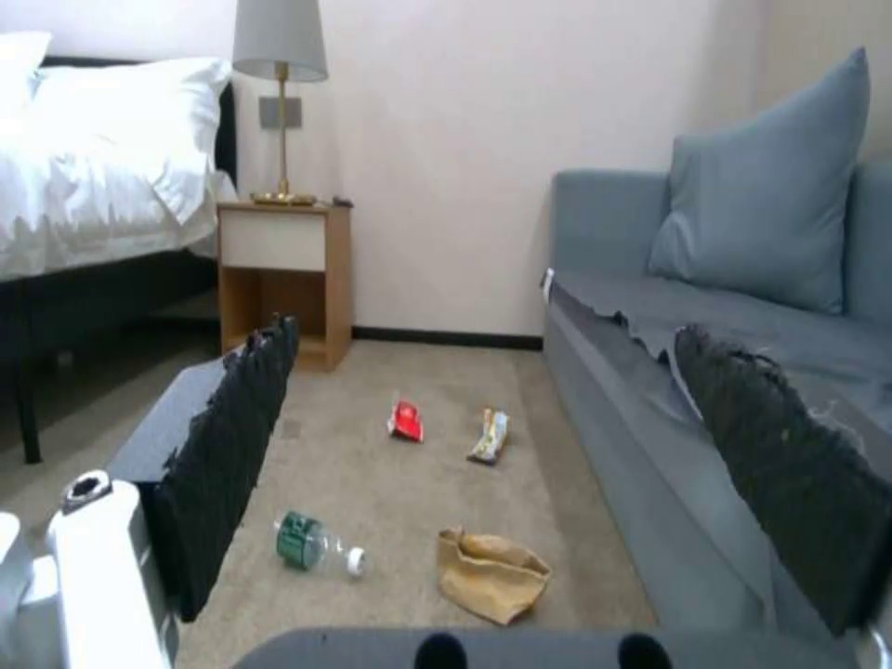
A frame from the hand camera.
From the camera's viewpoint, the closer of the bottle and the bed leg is the bottle.
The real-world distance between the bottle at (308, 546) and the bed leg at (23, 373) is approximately 78 cm.
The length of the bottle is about 17 cm.
